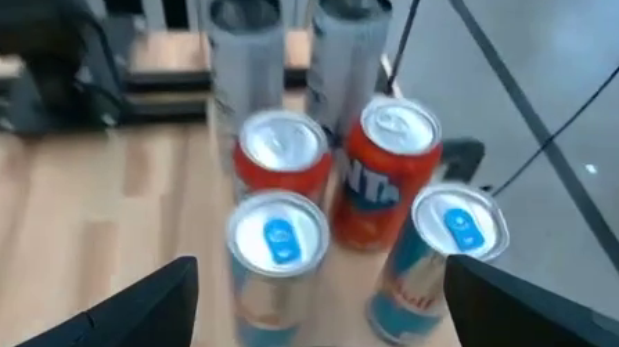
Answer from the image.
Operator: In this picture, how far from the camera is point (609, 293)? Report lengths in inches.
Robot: about 55.9 inches
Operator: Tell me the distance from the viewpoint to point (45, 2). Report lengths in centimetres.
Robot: about 39.1 centimetres
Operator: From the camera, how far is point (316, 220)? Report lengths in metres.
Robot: about 0.235 metres
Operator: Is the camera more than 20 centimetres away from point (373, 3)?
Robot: yes
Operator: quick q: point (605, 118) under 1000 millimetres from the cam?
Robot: no
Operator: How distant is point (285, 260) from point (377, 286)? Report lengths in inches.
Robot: about 4.5 inches
